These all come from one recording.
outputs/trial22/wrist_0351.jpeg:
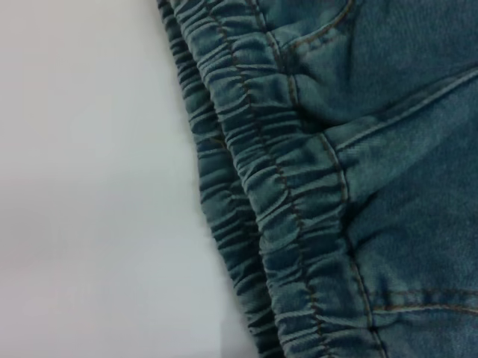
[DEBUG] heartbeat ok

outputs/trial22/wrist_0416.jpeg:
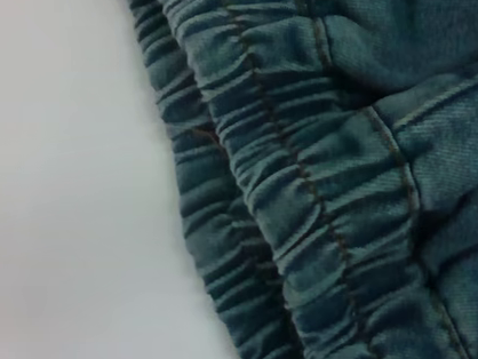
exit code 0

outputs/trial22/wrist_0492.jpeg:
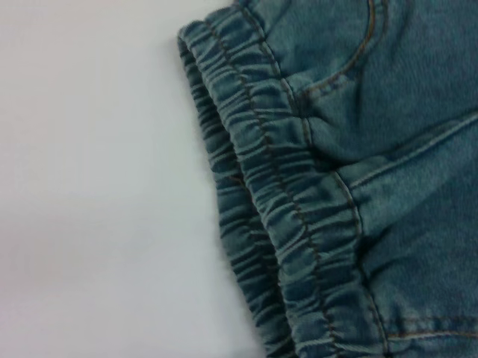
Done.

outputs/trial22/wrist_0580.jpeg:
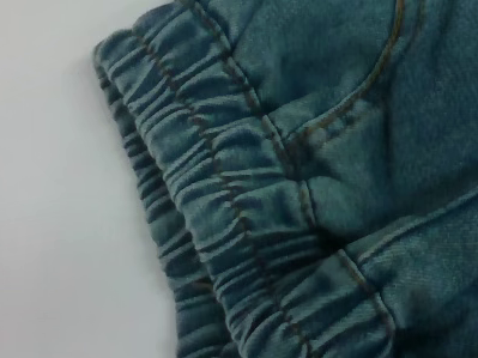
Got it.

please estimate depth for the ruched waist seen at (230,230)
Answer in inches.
About 9.2 inches
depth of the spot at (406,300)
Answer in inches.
About 8.7 inches
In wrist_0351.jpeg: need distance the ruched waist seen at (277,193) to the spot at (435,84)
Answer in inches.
About 3.7 inches
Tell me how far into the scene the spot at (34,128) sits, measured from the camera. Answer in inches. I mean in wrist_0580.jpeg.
About 10.7 inches
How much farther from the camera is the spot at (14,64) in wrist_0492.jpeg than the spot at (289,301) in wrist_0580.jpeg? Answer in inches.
2.1 inches
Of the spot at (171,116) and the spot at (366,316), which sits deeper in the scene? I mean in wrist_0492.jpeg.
The spot at (171,116)
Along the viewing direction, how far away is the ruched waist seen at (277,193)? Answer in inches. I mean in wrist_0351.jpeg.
About 8.0 inches
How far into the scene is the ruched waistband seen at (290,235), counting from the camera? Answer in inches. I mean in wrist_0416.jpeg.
About 7.6 inches
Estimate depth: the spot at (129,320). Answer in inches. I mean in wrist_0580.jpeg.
About 9.8 inches
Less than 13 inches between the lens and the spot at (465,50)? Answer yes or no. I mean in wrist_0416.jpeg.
Yes
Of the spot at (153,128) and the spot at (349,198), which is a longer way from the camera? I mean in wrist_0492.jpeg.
The spot at (153,128)
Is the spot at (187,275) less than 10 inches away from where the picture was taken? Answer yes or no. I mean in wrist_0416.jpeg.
Yes
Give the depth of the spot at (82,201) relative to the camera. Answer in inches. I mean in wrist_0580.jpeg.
About 10.3 inches
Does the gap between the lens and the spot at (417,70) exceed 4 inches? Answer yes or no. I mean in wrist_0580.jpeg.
Yes
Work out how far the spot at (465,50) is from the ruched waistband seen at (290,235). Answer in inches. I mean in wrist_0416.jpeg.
About 3.0 inches
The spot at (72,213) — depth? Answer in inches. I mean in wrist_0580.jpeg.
About 10.3 inches
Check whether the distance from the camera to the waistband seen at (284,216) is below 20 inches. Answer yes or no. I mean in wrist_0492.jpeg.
Yes
